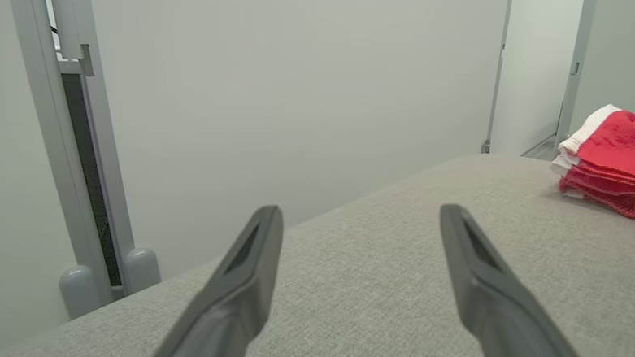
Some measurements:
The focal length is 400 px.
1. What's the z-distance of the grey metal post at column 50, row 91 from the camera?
0.474 metres
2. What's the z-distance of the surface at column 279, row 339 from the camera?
0.214 metres
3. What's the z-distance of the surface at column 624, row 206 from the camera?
0.337 metres
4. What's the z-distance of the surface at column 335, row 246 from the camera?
0.314 metres
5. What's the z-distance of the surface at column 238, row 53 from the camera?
0.598 metres
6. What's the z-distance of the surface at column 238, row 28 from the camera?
0.586 metres
